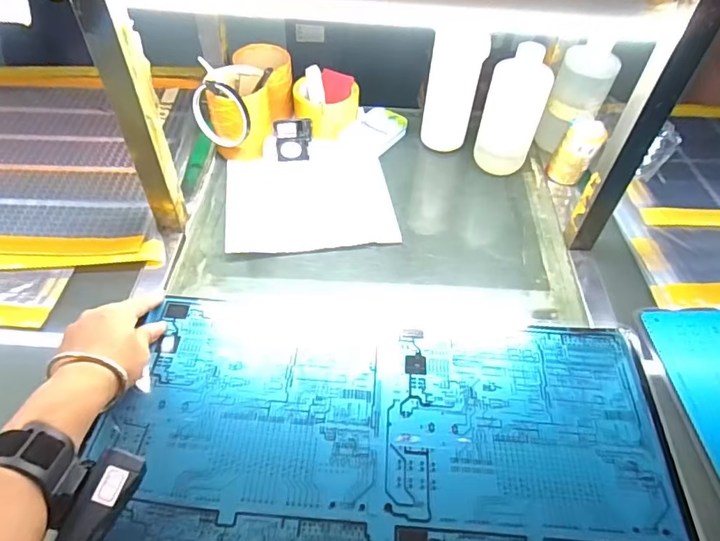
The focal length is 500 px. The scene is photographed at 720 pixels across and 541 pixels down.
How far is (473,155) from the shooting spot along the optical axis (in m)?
0.70

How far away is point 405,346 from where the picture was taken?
51.6 centimetres

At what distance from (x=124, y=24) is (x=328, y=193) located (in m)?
0.31

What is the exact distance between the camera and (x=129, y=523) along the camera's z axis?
1.276 ft

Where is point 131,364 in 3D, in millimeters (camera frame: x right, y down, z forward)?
(-197, 81, 428)

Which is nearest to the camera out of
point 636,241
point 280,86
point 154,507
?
point 154,507

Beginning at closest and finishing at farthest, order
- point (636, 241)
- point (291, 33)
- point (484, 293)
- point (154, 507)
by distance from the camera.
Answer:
point (154, 507), point (484, 293), point (636, 241), point (291, 33)

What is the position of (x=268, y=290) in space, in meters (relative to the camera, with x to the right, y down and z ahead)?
(-0.103, 0.022, 0.559)

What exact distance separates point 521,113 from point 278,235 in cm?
35.0

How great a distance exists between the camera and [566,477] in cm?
43.7

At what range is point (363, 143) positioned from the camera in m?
0.72

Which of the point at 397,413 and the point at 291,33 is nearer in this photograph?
the point at 397,413

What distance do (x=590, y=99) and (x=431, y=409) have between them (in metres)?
0.48

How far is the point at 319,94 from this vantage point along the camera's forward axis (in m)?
0.74

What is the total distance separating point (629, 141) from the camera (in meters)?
0.49

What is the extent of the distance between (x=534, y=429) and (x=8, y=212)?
2.173ft

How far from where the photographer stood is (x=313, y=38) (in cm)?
159.4

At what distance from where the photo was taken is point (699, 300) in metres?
0.57

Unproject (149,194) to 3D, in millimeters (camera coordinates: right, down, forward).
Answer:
(-237, -86, 558)

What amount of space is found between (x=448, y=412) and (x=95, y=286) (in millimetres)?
405

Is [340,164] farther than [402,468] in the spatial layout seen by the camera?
Yes

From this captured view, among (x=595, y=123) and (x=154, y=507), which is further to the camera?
(x=595, y=123)

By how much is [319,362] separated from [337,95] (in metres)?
0.42
